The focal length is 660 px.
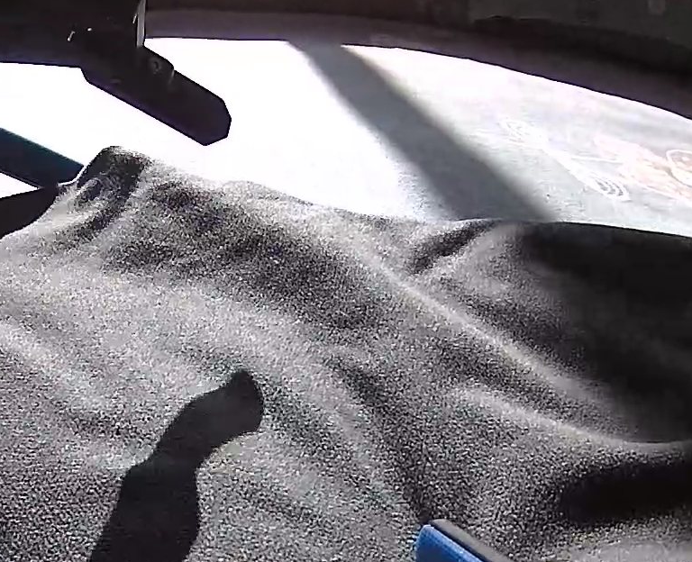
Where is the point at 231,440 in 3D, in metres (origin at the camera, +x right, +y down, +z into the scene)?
(-0.026, 0.036, 0.149)

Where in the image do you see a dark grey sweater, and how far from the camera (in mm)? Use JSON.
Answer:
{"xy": [317, 366], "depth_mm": 174}

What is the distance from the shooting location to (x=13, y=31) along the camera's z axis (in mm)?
147

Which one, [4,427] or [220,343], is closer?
[4,427]

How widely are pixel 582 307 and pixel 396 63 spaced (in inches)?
14.91

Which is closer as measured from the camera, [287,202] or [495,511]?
[495,511]

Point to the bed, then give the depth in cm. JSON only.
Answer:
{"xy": [540, 131], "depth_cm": 41.3}

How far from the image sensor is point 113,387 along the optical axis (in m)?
0.159

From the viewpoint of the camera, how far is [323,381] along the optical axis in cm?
16.9

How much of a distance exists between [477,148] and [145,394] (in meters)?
0.263

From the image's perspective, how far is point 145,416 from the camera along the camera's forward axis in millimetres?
151

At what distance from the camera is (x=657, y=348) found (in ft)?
0.611

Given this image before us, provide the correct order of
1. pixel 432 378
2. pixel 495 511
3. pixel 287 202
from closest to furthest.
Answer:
pixel 495 511 → pixel 432 378 → pixel 287 202

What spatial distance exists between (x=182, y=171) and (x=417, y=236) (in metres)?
0.088

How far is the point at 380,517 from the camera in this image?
135 mm

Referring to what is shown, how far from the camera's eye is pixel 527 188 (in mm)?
322

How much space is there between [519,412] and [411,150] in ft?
0.684

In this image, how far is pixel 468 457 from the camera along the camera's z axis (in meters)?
0.152

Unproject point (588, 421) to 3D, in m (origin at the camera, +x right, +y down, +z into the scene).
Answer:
(0.065, 0.034, 0.166)
